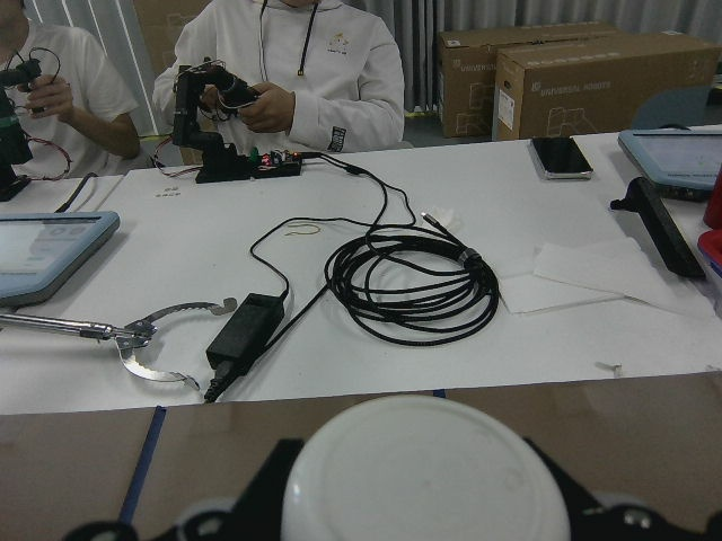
(1) Compare the surface at <602, 285> with the surface at <239, 175>: which one is closer to the camera?
Solution: The surface at <602, 285>, by the look of it.
(2) Compare the surface at <228, 391> with the surface at <458, 72>: which one is closer to the camera?
Solution: The surface at <228, 391>, by the look of it.
(3) Compare the surface at <289, 236> with the surface at <137, 417>: which one is closer to the camera?
Solution: The surface at <137, 417>, by the look of it.
